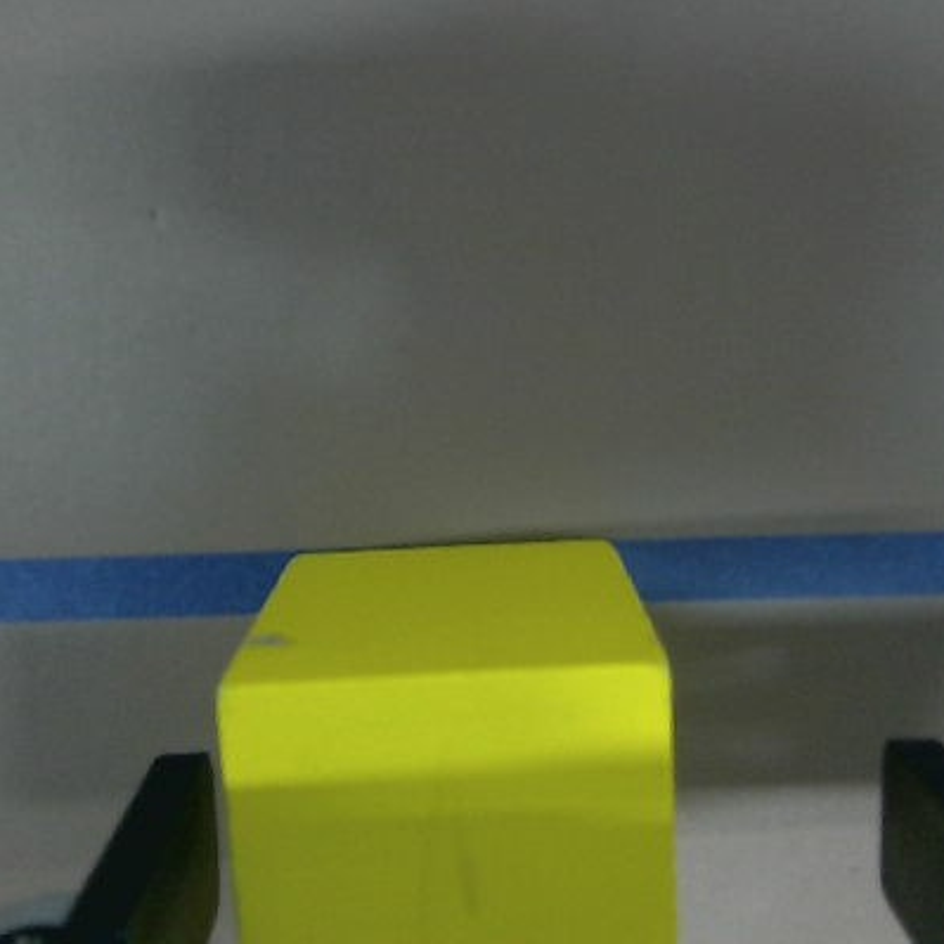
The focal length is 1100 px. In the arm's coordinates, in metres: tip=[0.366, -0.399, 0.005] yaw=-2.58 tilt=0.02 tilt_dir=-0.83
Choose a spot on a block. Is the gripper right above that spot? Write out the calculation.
Block: at (445, 718)
Going straight down, the gripper lands at: (541, 773)
Offset right in the picture ≈ -0.012 m
Offset up in the picture ≈ 0.024 m
Picture right, in the arm's axes = (cos(yaw), sin(yaw)) = (cos(-2.58), sin(-2.58)) = (-0.846, -0.533)
Picture up, in the arm's axes = (-sin(yaw), cos(yaw)) = (0.533, -0.846)
Move = offset right × picture right + offset up × picture up = -0.012 × (-0.846, -0.533) + 0.024 × (0.533, -0.846) = (0.023, -0.014) m
Target = tip + move = (0.366, -0.399) + (0.023, -0.014) = (0.389, -0.413) m
Distance to move = √(0.023² + (-0.014)²) = 0.027 m
Lined up (within 0.02 m)? 0.027 ≥ 0.02, so no
